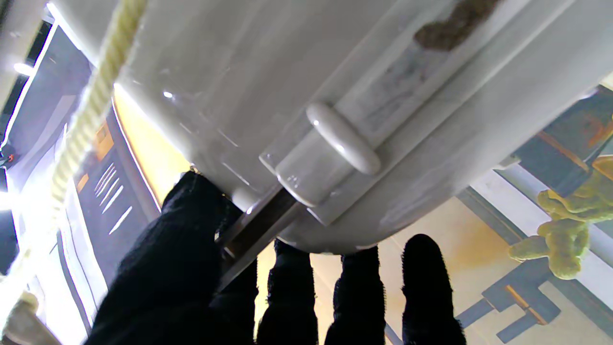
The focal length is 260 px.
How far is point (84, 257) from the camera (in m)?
0.542
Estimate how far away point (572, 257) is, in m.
0.218
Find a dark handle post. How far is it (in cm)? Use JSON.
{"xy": [253, 230], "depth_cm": 8.0}
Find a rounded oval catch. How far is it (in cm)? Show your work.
Position in the image: (342, 138)
Edges: (309, 104), (377, 172)
Apparent size = sqrt((377 - 309)**2 + (172 - 104)**2) = 96 px
Real size ~ 2.4 cm
Depth = focal length * real size / apparent size = 260 * 2.4 / 96 = 6.5 cm
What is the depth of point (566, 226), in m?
0.222
